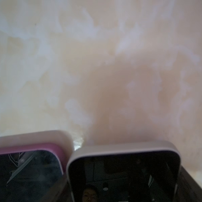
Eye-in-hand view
Query: Quick one: depth of the purple-rimmed phone at pixel (15, 171)?
Result: 10.0 cm
Query: Please report the distance between the lens and the surface at (64, 125).
Result: 9.7 cm
Query: camera to the surface at (14, 170) distance pls
Result: 10.0 cm
Query: For the surface at (64, 13) and the surface at (9, 177), whose distance to the camera is larger?
Result: The surface at (9, 177)
